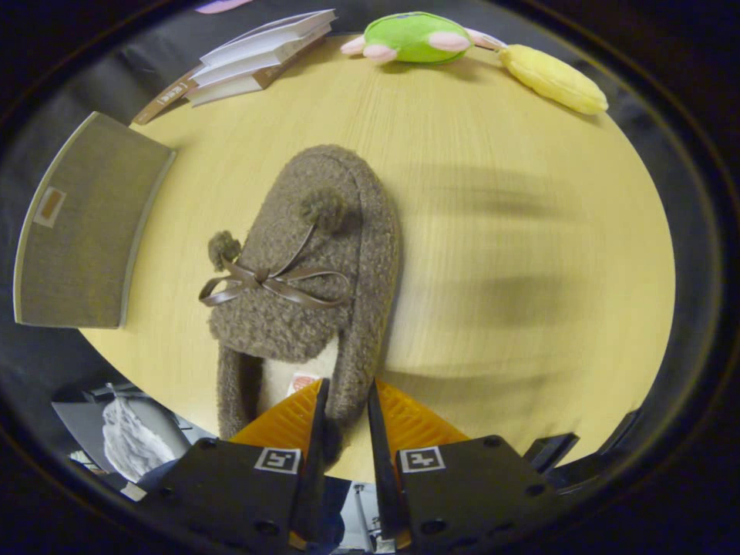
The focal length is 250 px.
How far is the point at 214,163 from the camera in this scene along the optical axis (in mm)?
214

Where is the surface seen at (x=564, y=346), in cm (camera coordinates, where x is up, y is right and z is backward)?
(-6.0, 15.6, -14.9)

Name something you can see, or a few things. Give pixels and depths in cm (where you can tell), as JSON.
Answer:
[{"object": "round wooden table", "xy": [509, 254], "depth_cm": 16.5}, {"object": "brown fuzzy slipper", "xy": [309, 277], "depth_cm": 12.1}, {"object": "grey fabric storage box", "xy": [85, 223]}, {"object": "green plush toy", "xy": [413, 39]}, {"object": "yellow plush toy", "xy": [551, 77]}]

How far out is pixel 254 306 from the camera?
11.5 cm

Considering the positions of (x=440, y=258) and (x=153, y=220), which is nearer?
(x=440, y=258)

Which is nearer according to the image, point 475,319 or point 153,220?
point 475,319

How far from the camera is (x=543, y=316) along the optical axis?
0.156 m

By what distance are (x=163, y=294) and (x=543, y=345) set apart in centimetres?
34.6

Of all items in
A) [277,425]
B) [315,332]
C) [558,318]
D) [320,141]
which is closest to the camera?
[277,425]

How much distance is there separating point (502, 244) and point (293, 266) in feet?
0.476

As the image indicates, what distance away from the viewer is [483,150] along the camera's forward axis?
0.590ft

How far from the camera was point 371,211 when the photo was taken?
0.135 metres

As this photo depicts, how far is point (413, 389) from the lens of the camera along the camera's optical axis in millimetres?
159

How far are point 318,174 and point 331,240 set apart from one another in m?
0.051

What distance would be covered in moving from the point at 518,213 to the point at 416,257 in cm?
9.5

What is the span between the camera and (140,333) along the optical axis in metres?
0.188

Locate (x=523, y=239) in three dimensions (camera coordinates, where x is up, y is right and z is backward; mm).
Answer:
(34, 117, -166)

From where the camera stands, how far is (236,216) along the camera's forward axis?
7.74 inches
